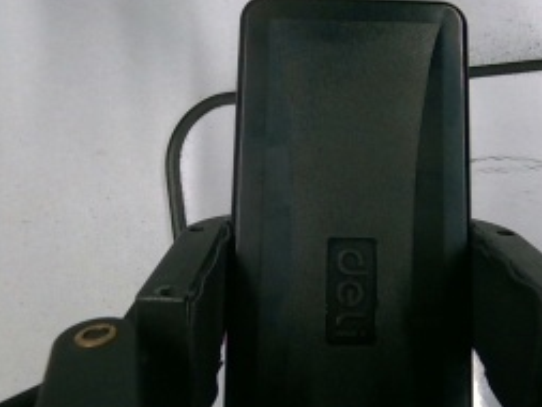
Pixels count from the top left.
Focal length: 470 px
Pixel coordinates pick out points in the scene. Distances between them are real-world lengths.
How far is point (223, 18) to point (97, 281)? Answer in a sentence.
Going straight from point (223, 18) to point (97, 281) covers 3 inches.

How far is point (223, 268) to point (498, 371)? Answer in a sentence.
Going straight from point (223, 268) to point (498, 371) covers 2 inches.

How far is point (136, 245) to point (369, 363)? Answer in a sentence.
Going straight from point (136, 245) to point (369, 363) covers 3 inches.

